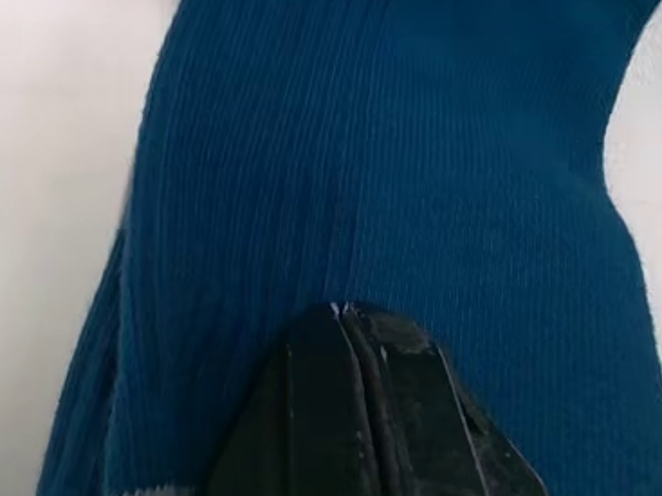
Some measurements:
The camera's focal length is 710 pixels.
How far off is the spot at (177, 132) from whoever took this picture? About 10 centimetres from the camera.
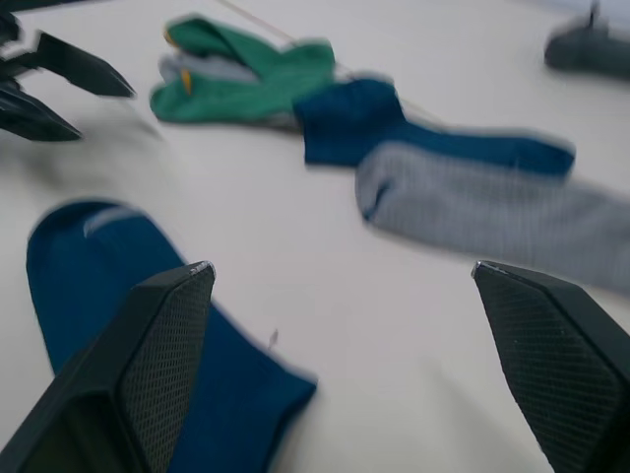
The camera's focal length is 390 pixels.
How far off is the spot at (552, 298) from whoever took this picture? About 7 centimetres from the camera.
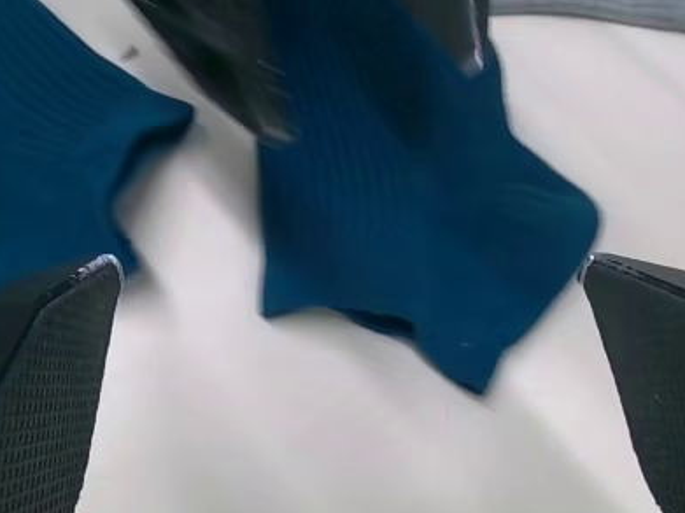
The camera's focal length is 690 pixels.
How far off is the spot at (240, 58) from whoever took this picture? About 11 centimetres from the camera.
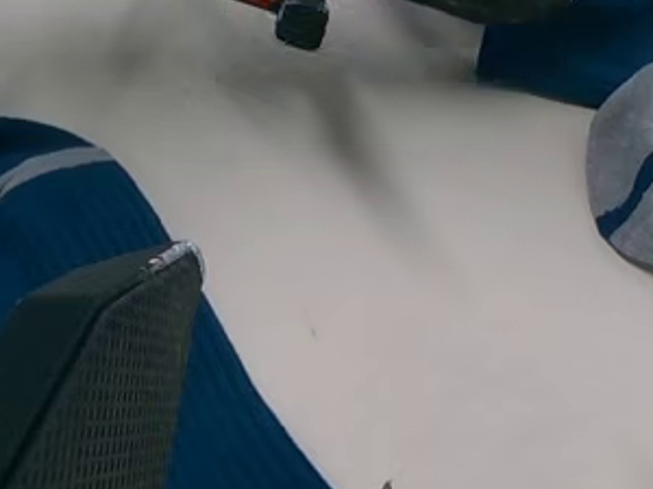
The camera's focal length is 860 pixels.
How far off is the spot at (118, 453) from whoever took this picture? About 8 centimetres from the camera.
